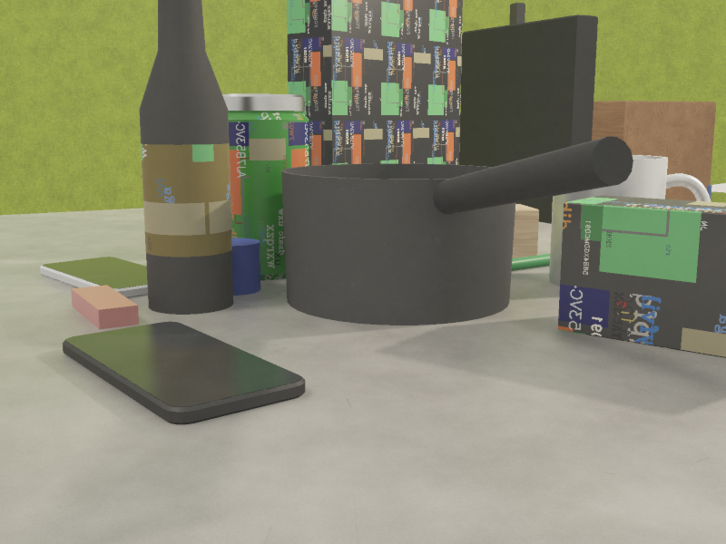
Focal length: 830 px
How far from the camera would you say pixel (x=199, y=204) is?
55.9 centimetres
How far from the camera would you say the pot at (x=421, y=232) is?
53.0 centimetres
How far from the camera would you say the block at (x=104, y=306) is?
53.6 centimetres
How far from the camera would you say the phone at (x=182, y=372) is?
41.6 centimetres
